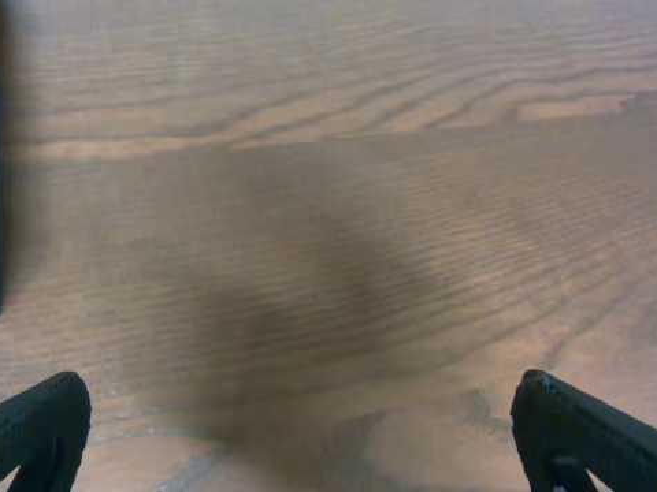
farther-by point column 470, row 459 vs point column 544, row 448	138 mm
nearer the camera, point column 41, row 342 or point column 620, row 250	point column 41, row 342
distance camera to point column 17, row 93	282 mm
